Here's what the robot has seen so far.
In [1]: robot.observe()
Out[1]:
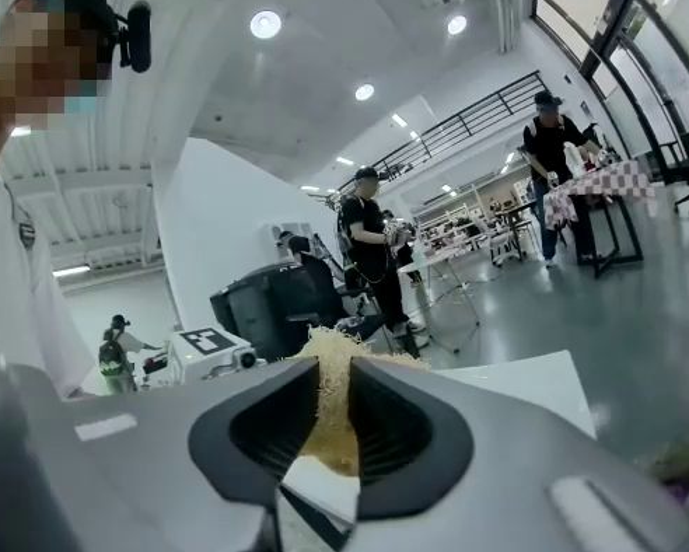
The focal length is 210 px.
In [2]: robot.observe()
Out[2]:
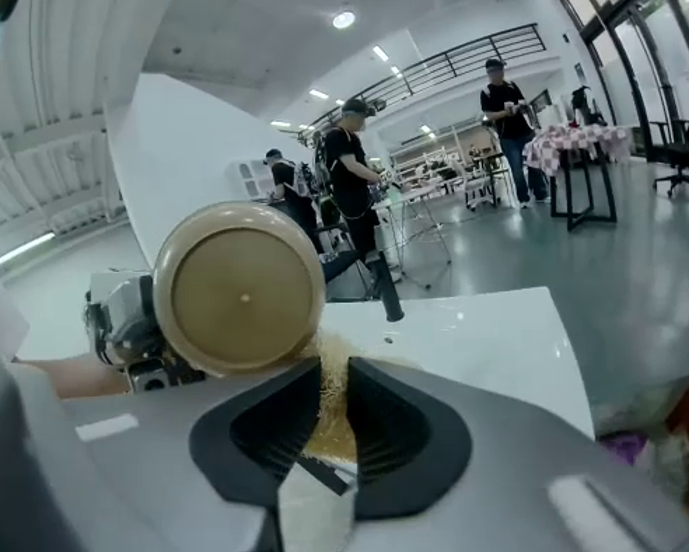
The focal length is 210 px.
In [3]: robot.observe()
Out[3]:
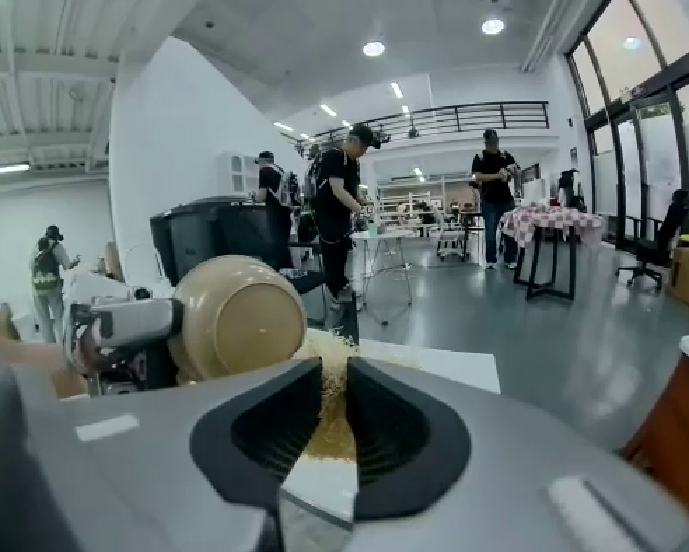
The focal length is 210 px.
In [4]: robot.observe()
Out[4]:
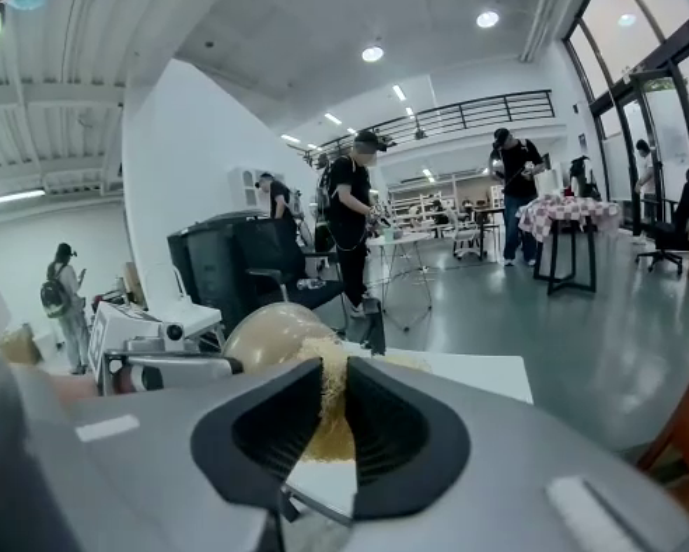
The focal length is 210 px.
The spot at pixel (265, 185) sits 3.0 meters from the camera.
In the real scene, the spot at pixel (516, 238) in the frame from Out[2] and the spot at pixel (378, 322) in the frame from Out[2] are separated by 1.9 meters, point to point.
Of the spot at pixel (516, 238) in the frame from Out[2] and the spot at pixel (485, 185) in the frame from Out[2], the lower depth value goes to the spot at pixel (516, 238) in the frame from Out[2].
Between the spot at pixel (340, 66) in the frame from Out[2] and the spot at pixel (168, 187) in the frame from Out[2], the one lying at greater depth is the spot at pixel (340, 66) in the frame from Out[2].
